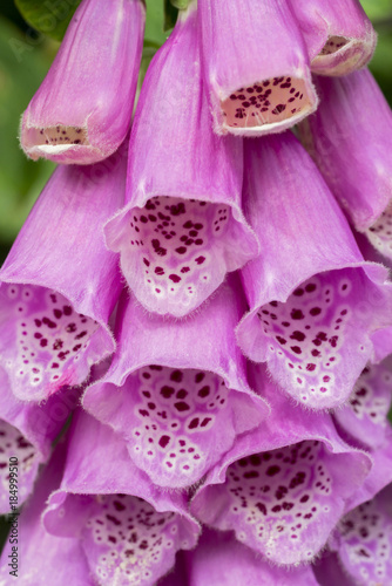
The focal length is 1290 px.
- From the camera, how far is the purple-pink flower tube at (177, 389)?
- 0.204 m
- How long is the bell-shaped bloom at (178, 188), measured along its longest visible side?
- 0.046 m
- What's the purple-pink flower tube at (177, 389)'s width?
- 0.033 m
